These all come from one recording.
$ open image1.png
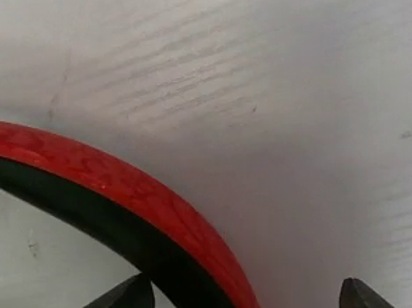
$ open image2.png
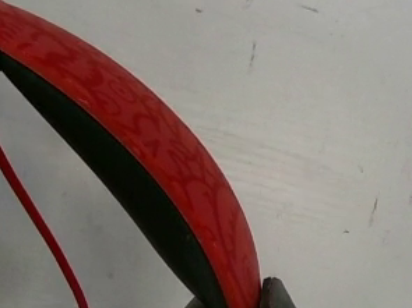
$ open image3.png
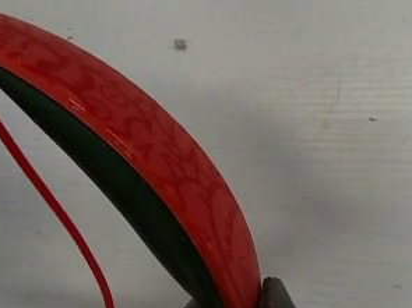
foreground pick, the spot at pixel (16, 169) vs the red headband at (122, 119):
the red headband at (122, 119)
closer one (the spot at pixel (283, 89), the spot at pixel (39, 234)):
the spot at pixel (283, 89)
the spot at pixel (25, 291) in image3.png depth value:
291mm
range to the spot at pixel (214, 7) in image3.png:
259mm
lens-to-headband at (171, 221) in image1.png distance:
129mm
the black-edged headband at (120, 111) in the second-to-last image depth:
107mm
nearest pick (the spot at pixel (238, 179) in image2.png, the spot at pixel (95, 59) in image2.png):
the spot at pixel (95, 59) in image2.png
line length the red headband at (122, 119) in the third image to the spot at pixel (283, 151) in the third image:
151mm
